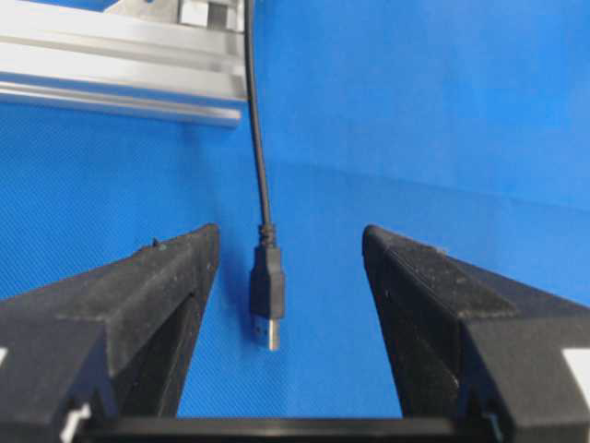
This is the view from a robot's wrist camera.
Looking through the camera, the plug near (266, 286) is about 0.219 m away.
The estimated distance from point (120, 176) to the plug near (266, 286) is 0.075 m.
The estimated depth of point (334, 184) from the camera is 0.261 m.
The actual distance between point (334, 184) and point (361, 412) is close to 0.097 m.
